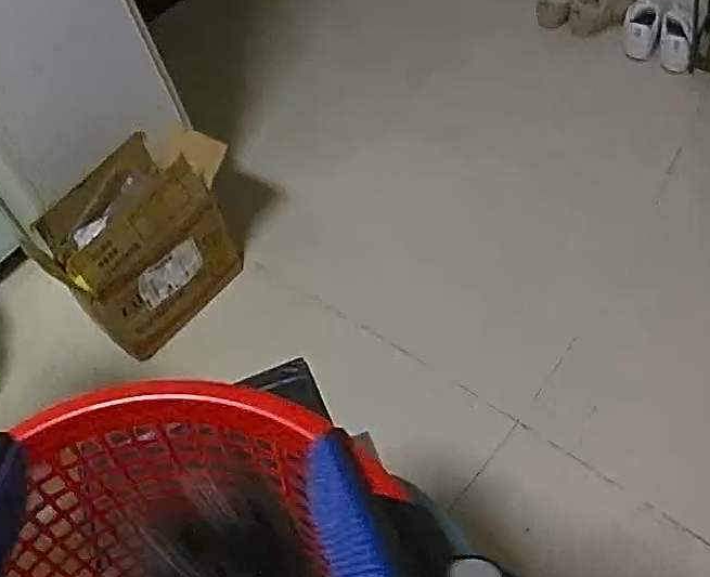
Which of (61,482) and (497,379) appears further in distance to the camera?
(497,379)

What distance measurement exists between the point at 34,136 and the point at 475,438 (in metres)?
0.81

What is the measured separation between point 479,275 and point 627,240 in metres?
0.28

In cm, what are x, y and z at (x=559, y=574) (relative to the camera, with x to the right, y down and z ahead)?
(28.4, 35.7, 78.1)

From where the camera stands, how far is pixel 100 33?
0.94 metres

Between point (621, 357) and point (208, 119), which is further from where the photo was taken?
point (208, 119)

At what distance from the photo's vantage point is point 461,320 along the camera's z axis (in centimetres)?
105.4

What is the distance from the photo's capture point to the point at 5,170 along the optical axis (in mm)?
948

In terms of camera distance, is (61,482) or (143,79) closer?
(61,482)

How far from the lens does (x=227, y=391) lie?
0.783 ft

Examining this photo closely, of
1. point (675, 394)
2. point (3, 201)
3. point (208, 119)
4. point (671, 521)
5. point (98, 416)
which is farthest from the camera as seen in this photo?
point (208, 119)

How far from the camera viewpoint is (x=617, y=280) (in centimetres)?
104.4

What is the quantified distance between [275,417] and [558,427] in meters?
0.77

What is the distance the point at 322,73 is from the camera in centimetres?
156.0

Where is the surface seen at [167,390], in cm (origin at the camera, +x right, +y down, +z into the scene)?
(-7.0, 3.9, 24.2)

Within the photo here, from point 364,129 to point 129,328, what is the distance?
0.66 m

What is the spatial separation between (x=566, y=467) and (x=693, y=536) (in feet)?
0.70

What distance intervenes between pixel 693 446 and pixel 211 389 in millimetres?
836

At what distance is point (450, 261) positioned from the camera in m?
1.13

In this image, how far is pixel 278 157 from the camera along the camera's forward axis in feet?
4.54

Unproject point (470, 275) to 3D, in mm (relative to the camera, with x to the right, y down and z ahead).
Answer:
(195, -21, 1106)

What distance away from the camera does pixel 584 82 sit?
1363 millimetres

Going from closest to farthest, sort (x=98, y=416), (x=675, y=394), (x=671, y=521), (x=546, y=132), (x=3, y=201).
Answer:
(x=98, y=416)
(x=671, y=521)
(x=675, y=394)
(x=3, y=201)
(x=546, y=132)
